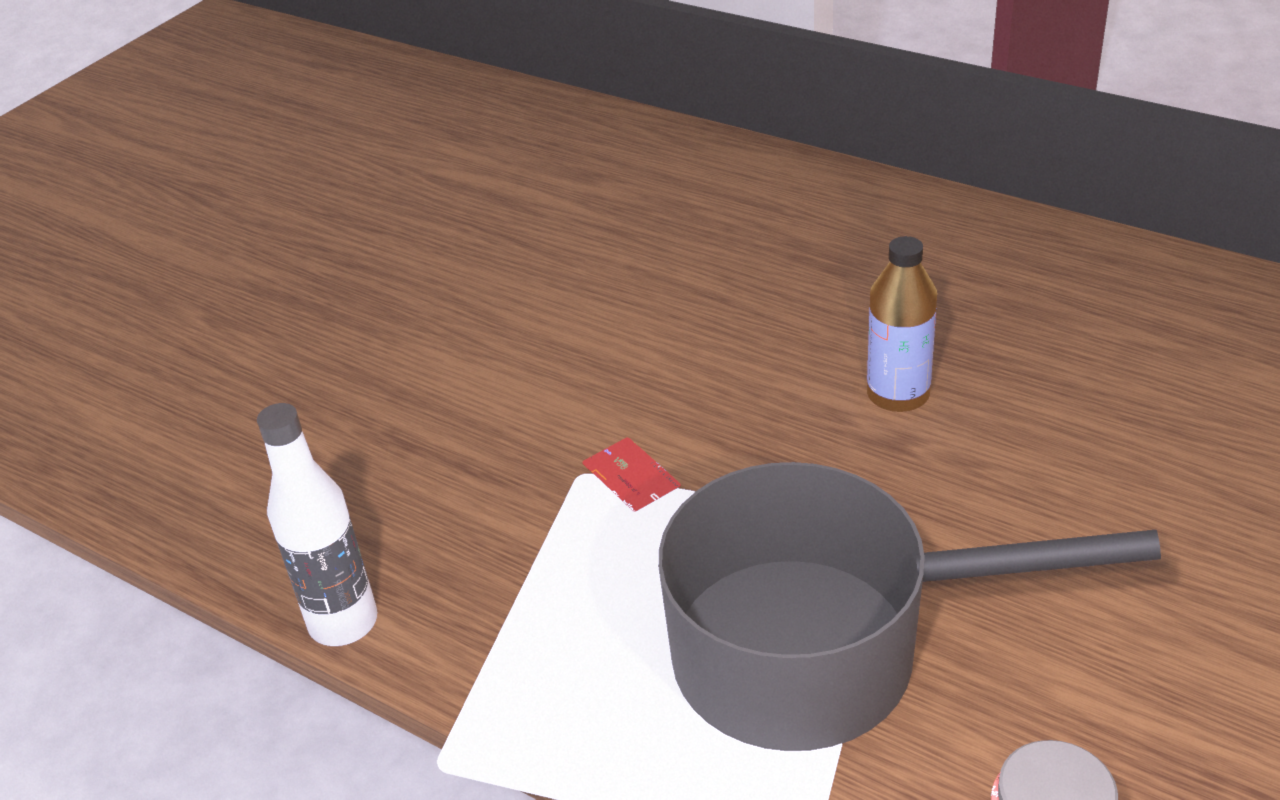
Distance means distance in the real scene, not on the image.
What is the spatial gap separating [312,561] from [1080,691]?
608 millimetres

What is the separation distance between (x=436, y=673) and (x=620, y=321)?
18.76 inches

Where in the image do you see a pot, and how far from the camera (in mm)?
[815,594], 1201 mm

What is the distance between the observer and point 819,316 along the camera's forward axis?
149.1 centimetres

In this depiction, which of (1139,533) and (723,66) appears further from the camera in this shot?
(723,66)

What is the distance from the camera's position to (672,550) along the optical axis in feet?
3.72

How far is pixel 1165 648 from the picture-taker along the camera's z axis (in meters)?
1.14

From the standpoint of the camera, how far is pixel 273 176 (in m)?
1.79

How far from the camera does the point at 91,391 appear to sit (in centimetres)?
149.0

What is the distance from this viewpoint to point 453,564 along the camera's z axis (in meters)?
1.26

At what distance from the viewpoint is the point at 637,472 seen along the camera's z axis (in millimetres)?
1333

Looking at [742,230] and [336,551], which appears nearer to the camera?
[336,551]

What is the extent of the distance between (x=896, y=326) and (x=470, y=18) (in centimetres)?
89.6

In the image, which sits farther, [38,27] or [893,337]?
[38,27]

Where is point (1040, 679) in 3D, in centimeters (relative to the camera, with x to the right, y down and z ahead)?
(31.3, 21.8, 112.4)

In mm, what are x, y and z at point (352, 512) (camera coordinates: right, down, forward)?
(-264, 103, 1325)

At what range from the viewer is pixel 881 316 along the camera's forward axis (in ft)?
4.29

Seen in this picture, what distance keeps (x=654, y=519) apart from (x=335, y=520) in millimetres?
298
